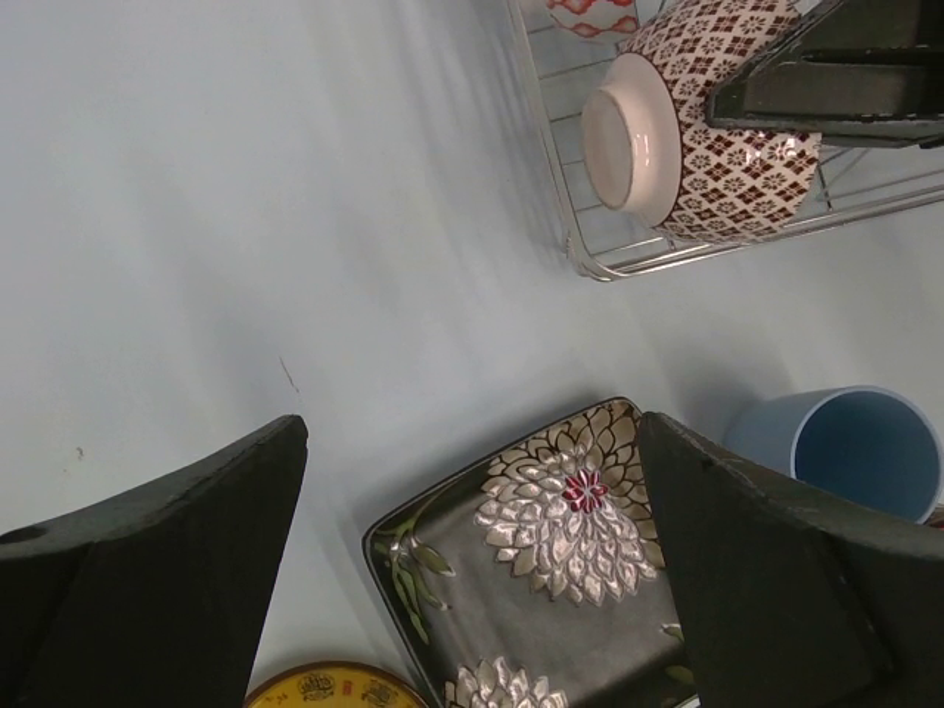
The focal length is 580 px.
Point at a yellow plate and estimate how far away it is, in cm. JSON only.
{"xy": [332, 685], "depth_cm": 36.1}
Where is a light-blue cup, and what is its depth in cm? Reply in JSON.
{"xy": [860, 443], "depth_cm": 33.2}
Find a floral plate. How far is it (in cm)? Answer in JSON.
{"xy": [519, 574], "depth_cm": 36.8}
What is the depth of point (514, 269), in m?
0.382
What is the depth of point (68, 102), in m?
0.367
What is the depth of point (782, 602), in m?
0.079
